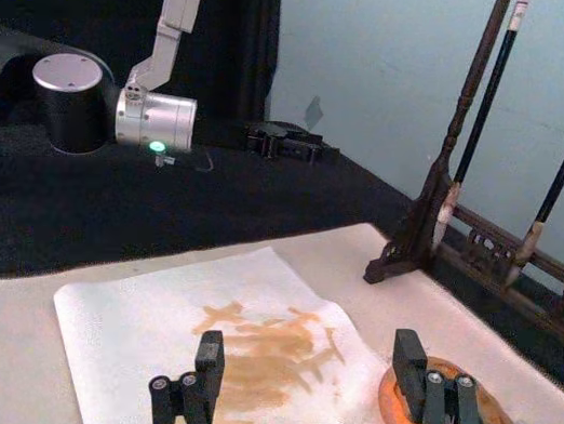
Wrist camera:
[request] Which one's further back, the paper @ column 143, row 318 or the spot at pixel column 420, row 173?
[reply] spot at pixel column 420, row 173
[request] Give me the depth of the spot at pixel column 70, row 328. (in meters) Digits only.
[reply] 0.35
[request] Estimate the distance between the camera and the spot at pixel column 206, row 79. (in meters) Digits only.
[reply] 1.02
